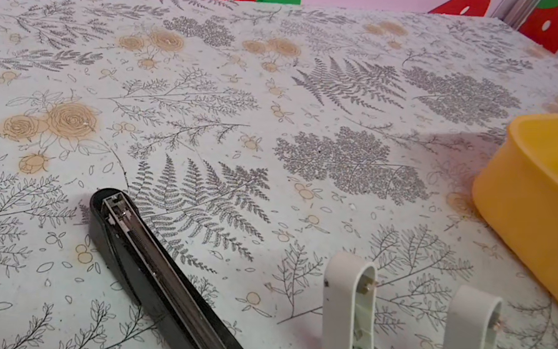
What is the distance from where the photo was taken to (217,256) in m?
0.281

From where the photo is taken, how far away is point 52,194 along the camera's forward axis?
25.7cm

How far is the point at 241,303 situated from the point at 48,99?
21.8 centimetres

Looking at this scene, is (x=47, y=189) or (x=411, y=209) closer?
(x=47, y=189)

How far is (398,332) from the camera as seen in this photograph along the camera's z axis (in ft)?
0.989

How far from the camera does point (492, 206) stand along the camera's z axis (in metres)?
0.399

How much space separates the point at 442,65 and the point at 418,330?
40.4 centimetres

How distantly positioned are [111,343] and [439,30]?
66.4cm

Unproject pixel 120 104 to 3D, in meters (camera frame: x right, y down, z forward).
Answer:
(-0.137, -0.057, 0.344)

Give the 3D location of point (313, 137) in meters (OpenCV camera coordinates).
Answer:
(0.026, -0.032, 0.414)

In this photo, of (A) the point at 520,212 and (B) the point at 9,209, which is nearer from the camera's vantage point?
(B) the point at 9,209

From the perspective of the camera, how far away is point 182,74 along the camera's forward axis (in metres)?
0.410

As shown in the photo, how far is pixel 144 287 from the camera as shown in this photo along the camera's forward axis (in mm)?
220

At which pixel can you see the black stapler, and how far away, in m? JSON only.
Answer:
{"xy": [160, 278], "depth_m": 0.221}

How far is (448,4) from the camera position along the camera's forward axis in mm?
824

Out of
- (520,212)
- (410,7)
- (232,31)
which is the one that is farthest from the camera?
(410,7)

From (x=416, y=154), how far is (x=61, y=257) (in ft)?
1.118

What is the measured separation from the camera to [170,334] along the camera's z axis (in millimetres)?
214
